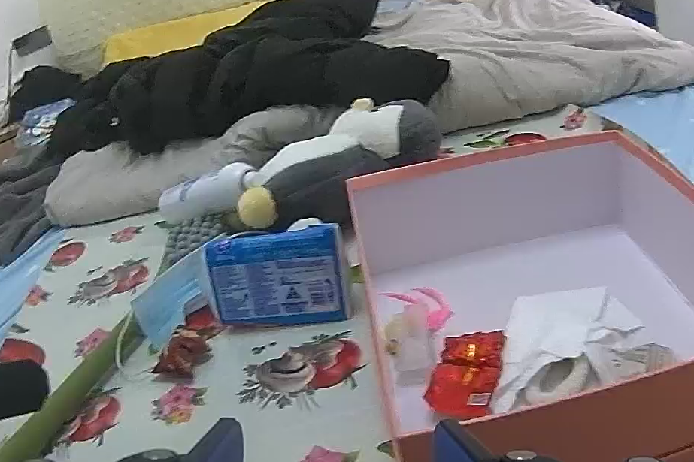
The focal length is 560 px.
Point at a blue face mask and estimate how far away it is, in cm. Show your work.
Position in the image: (176, 292)
Edge pixels: (157, 276), (191, 311)
Size in pixels = sqrt((191 - 157)^2 + (311 - 276)^2) = 49 px
Physical size: about 5.4 cm
Distance = focal length * physical size / size in pixels = 560 * 5.4 / 49 = 61.7 cm
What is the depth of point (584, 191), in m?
0.572
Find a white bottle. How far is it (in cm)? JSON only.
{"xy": [217, 191], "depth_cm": 67.3}
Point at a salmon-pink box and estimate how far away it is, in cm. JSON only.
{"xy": [493, 227], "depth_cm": 59.4}
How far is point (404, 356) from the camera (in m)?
0.481
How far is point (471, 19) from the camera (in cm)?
115.8
